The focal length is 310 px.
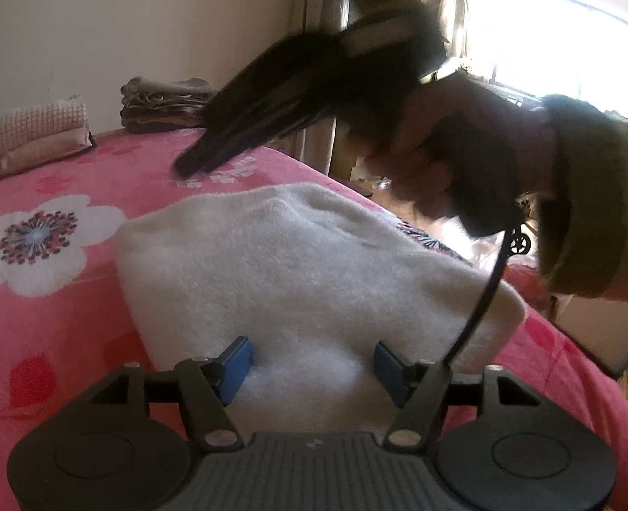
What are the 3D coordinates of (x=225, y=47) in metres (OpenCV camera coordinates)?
(-0.510, -1.218, 1.475)

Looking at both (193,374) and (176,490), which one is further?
(193,374)

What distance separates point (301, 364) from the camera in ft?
0.478

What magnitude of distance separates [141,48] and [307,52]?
1.709 meters

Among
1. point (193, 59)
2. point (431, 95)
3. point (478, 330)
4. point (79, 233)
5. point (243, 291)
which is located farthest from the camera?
point (193, 59)

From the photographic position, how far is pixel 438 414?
0.071 meters

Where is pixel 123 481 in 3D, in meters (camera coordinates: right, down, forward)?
(-0.037, 0.042, 0.039)

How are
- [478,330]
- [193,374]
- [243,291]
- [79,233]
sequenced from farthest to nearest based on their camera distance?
[79,233]
[243,291]
[478,330]
[193,374]

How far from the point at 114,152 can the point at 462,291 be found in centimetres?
72.1

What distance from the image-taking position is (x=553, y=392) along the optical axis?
20.1cm

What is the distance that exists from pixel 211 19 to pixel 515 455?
197.6cm

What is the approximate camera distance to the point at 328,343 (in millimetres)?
156

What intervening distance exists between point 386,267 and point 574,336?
4.150 feet

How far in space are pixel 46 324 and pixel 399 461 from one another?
0.915 feet

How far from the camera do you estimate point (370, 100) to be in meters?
0.140

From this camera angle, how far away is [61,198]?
0.368 m

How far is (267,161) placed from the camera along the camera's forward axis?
560 mm

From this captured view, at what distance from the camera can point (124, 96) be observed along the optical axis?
0.712 metres

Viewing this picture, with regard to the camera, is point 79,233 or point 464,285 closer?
point 464,285

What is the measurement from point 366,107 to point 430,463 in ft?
0.489

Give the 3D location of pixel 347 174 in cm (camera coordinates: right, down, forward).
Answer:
(23.2, -56.2, 211.1)

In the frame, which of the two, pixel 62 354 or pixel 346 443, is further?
pixel 62 354

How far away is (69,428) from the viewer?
4.9 centimetres
